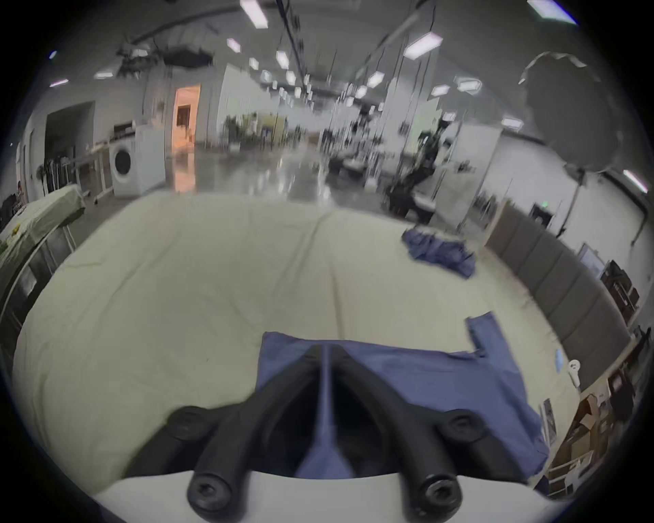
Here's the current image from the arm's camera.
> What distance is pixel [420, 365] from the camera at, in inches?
11.4 in
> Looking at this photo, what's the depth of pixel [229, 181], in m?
2.339 m
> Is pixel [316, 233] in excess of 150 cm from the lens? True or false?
false
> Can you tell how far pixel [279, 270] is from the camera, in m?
0.418 m
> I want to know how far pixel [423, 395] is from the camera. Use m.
0.242 m
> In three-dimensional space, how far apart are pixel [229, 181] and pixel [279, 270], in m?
2.567 m
